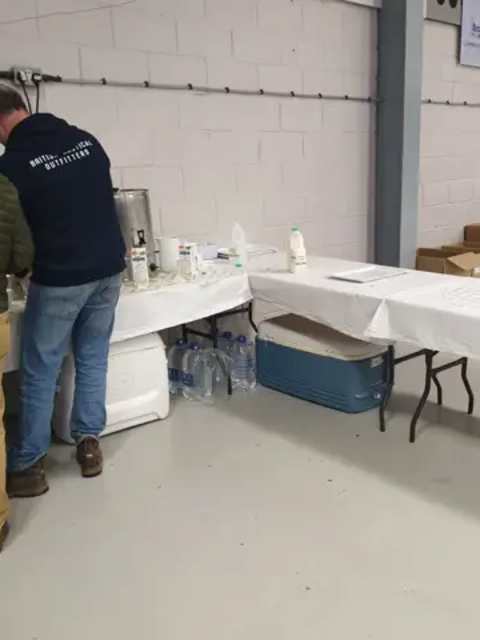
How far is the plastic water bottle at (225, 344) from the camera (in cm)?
357.1
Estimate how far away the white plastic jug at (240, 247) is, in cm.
321.7
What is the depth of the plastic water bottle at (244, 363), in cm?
347.7
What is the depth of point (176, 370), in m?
3.39
